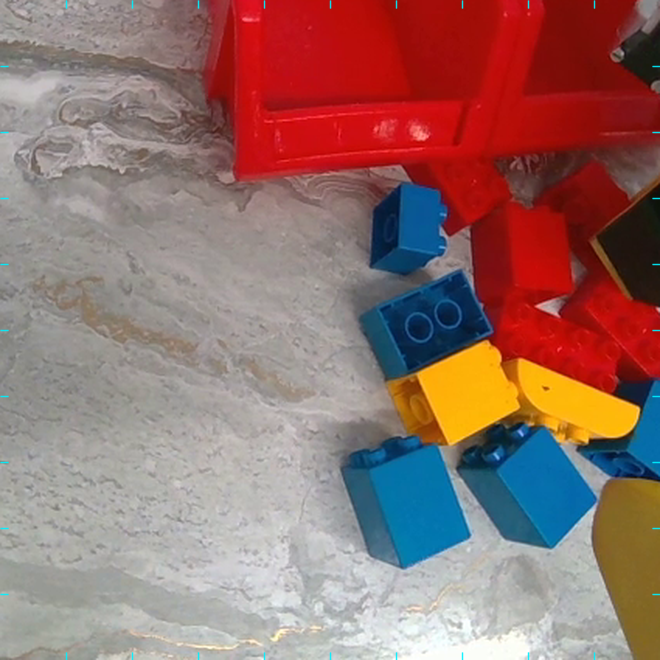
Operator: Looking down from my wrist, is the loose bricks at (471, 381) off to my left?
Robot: no
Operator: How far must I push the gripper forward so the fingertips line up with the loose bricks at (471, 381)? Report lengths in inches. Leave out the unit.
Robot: 5.6
